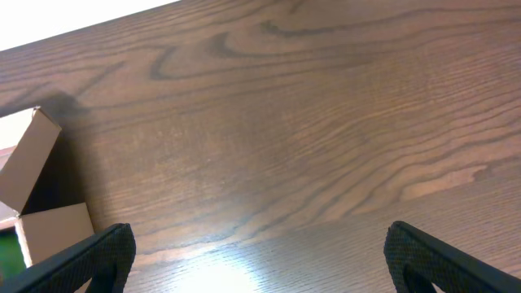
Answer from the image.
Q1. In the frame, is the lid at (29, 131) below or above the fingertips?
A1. above

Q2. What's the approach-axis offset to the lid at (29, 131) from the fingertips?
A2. around 0.213 meters

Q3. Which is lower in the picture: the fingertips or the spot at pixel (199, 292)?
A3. the spot at pixel (199, 292)

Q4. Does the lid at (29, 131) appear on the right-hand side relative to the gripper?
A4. no

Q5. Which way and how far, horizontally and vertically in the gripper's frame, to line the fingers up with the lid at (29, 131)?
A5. left 0.270 meters / down 0.042 meters

